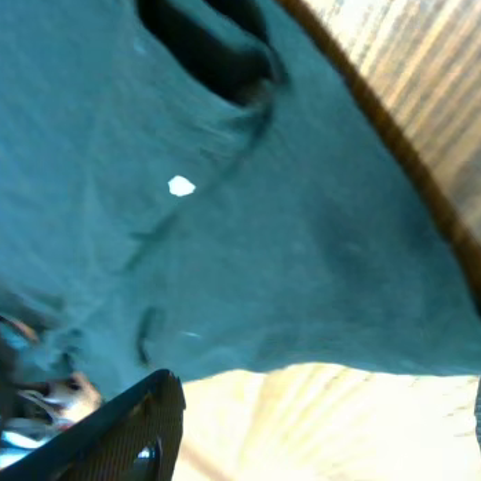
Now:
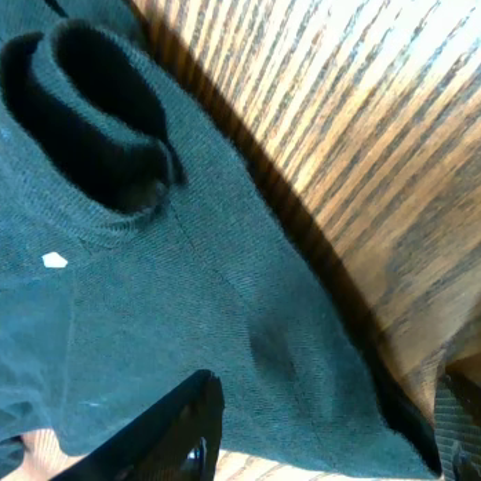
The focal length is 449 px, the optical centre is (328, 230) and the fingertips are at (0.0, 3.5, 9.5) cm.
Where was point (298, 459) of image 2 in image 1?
[389, 360]
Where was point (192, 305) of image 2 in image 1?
[290, 224]
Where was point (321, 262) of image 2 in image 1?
[412, 169]
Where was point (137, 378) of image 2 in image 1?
[231, 306]
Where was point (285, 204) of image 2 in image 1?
[378, 119]
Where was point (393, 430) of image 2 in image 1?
out of view
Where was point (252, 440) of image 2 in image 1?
[345, 347]
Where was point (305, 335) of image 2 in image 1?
[397, 240]
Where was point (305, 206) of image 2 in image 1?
[396, 121]
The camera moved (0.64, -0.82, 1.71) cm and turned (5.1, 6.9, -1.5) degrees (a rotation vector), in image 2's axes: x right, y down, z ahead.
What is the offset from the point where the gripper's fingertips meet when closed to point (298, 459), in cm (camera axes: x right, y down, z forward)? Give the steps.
Same point in image 1: (389, 360)
Lens distortion: small
Corrected for the turn = (389, 360) rotated by (-5.1, -6.9, 1.5) degrees = (332, 404)
Parallax in y = 404 − 459 = -55 px
Pixels from centre = 404 − 230 = 174 px
Depth = (focal length × move down − pixels from centre × move ahead) / parallax = (449 × (-0.82) − 174 × 1.71) / (-55) = (-368.18 − 297.54) / (-55) = -665.72 / (-55) = 12.1 cm
Right of the camera = (x − centre x) × depth / focal length = (298 − 328) × 12.1 / 449 = -0.8 cm
Down from the camera = (y − centre y) × depth / focal length = (459 − 230) × 12.1 / 449 = 6.2 cm
From the fingertips = (right, down, depth) − fingertips = (-0.8, 6.2, 12.1) − (0.0, 3.5, 9.5) = (-0.8, 2.7, 2.6) cm
Between the fingers? no
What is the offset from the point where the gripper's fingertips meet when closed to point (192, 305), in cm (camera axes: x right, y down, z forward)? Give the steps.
Same point in image 1: (290, 224)
Lens distortion: small
Corrected for the turn = (290, 224) rotated by (-5.1, -6.9, 1.5) degrees = (234, 263)
Parallax in x = 234 − 192 = 42 px
Pixels from centre = 234 − 328 = -94 px
Depth = (focal length × move right − pixels from centre × move ahead) / parallax = (449 × 0.64 − (-94) × 1.71) / 42 = (287.36 − (-160.74)) / 42 = 448.1 / 42 = 10.7 cm
Right of the camera = (x − centre x) × depth / focal length = (192 − 328) × 10.7 / 449 = -3.2 cm
Down from the camera = (y − centre y) × depth / focal length = (305 − 230) × 10.7 / 449 = 1.8 cm
From the fingertips = (right, down, depth) − fingertips = (-3.2, 1.8, 10.7) − (0.0, 3.5, 9.5) = (-3.2, -1.7, 1.2) cm
Between the fingers? no
